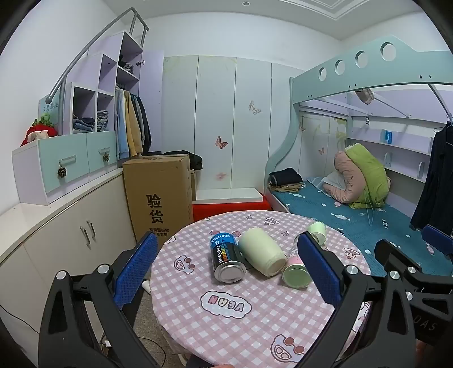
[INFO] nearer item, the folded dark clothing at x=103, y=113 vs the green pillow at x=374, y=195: folded dark clothing
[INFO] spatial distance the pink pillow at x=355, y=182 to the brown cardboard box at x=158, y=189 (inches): 64.2
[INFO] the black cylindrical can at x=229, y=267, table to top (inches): 2.6
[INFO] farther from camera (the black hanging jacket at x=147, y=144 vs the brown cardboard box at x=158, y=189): black hanging jacket
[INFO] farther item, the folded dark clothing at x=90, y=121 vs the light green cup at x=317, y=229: folded dark clothing
